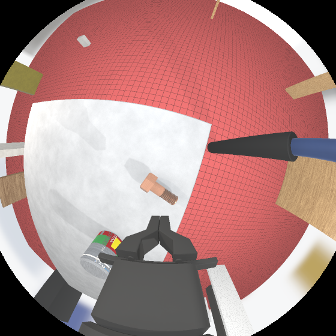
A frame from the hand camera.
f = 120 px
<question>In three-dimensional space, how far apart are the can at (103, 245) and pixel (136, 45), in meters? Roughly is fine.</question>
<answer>roughly 1.59 meters</answer>
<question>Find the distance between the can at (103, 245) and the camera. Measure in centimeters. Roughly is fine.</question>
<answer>roughly 18 centimeters</answer>
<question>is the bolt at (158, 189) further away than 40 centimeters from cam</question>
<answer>no</answer>
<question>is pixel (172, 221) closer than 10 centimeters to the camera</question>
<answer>no</answer>
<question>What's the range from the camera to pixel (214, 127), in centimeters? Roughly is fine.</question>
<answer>roughly 87 centimeters</answer>
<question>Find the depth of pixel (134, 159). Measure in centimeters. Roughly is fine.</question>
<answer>roughly 21 centimeters</answer>
